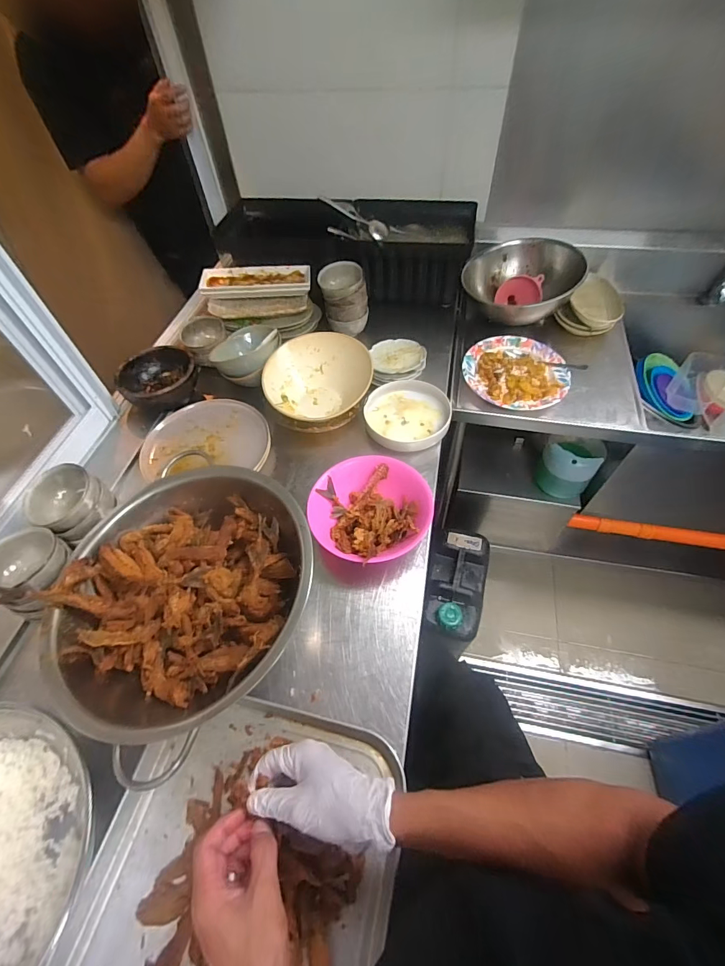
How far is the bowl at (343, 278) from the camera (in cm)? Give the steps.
Opposite edges: (316, 281), (364, 281)
Real size ~ 12.1 cm
Size in the image = 364 - 316 = 48 px
Focal length ~ 400 px
Distance = focal length * real size / size in the image = 400 * 12.1 / 48 = 100.8 cm
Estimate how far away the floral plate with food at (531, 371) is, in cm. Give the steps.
Opposite edges: (461, 373), (570, 373)
Real size ~ 26.5 cm
Size in the image = 570 - 461 = 109 px
Distance = focal length * real size / size in the image = 400 * 26.5 / 109 = 97.2 cm
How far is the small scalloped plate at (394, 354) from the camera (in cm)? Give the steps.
Opposite edges: (371, 358), (426, 353)
Real size ~ 13.5 cm
Size in the image = sqrt((426 - 371)**2 + (358 - 353)**2) = 55 px
Distance = focal length * real size / size in the image = 400 * 13.5 / 55 = 98.2 cm
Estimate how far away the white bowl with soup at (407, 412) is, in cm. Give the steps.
Opposite edges: (363, 416), (451, 416)
Real size ~ 19.8 cm
Size in the image = 451 - 363 = 88 px
Distance = focal length * real size / size in the image = 400 * 19.8 / 88 = 90.0 cm
